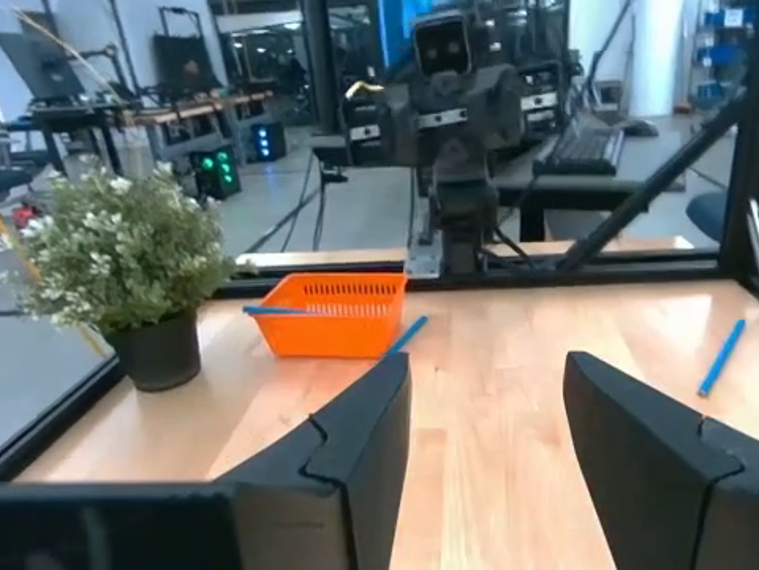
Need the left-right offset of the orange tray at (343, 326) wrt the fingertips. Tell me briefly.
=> 11.7cm to the left, more or less.
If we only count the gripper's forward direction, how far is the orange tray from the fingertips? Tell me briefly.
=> Roughly 39.4cm.
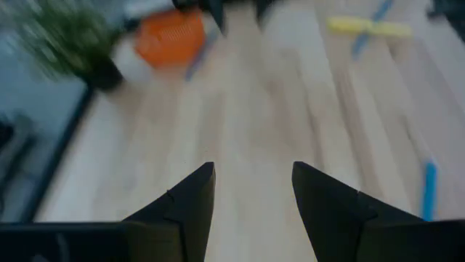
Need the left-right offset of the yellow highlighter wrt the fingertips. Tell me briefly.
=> 20.4cm to the right, more or less.
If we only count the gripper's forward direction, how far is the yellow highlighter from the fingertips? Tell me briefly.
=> Roughly 37.7cm.
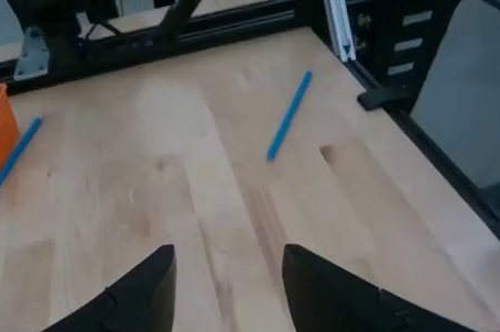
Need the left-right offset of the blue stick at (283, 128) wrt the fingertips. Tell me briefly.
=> 8.2cm to the right, more or less.
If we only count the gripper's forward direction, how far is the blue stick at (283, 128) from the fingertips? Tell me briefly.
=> Roughly 30.5cm.
